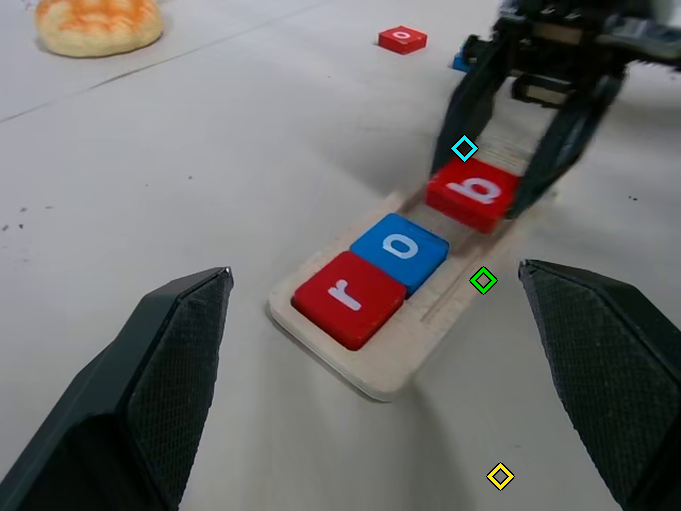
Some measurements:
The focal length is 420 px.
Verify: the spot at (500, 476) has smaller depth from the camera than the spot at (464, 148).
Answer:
Yes.
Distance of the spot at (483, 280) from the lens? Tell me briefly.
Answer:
16.6 cm or so.
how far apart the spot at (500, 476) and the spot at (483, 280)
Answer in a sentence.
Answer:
I'd say 7.3 cm.
